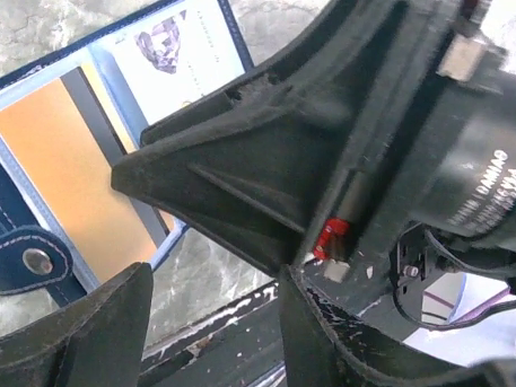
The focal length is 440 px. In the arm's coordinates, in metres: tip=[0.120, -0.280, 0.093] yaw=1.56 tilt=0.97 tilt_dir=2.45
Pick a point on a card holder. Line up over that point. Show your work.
Card holder: pixel (23, 252)
Spot straight below the gripper: (130, 243)
Error right in the picture: about -0.053 m
Error up in the picture: about 0.009 m, ignoring height (the point only appears below the landing spot because of the viewpoint)
Picture right, in the arm's axes = (cos(yaw), sin(yaw)) = (cos(1.56), sin(1.56)) = (0.011, 1.000)
Picture up, in the arm's axes = (-sin(yaw), cos(yaw)) = (-1.000, 0.011)
Move = error right * picture right + error up * picture up = -0.053 * (0.011, 1.000) + 0.009 * (-1.000, 0.011) = (-0.010, -0.053) m
Target = tip + move = (0.120, -0.280) + (-0.010, -0.053) = (0.110, -0.333) m
Length of the move = sqrt((-0.010)^2 + (-0.053)^2) = 0.054 m
Lined up already (within 0.02 m)? 0.054 >= 0.02, so no
